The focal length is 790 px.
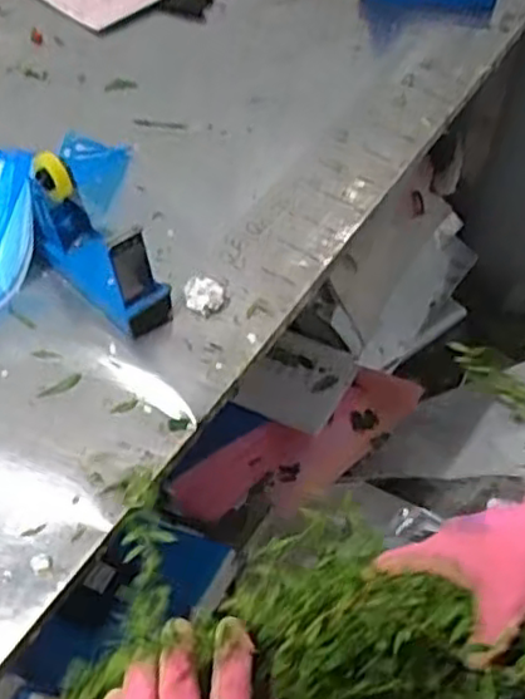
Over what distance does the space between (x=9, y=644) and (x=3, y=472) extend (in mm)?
174

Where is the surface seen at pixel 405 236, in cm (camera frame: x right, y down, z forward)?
(29.1, -22.8, 164.8)

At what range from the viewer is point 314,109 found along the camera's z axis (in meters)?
1.087

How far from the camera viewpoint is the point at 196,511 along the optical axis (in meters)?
1.370

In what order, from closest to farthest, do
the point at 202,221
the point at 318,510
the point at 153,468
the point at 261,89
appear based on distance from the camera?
the point at 153,468 < the point at 202,221 < the point at 261,89 < the point at 318,510

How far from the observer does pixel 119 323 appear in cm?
87.8

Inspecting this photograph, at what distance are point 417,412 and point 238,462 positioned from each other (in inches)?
16.13

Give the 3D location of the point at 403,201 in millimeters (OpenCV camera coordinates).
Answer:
(284, -296, 1630)

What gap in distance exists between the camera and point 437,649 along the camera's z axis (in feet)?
1.500

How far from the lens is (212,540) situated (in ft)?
4.339

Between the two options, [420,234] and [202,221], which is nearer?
[202,221]

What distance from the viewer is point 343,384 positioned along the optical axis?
4.958 feet

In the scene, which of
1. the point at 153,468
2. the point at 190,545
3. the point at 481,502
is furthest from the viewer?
the point at 481,502

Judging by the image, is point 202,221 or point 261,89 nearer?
point 202,221

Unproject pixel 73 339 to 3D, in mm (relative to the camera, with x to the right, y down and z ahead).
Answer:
(-211, -11, 892)

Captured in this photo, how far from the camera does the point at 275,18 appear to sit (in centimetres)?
128.9

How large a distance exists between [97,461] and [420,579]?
413 millimetres

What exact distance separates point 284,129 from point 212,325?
31.9 centimetres

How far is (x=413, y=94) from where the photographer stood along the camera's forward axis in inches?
45.49

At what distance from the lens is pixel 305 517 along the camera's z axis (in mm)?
1454

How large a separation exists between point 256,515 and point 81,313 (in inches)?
24.60

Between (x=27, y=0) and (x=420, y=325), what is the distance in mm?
964

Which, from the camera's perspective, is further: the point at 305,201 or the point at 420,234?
the point at 420,234
